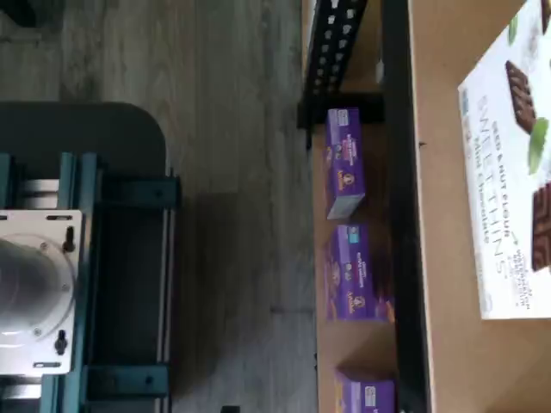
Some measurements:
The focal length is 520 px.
[request] Find the distance between point (424, 259) and the camera. Report lengths in m.
[reply] 0.310
[request] Find the distance between point (454, 278) and the camera. Report lengths in m.
[reply] 0.305
[request] Find the distance between point (220, 102) and the camera. Report lengths in m.
[reply] 1.101
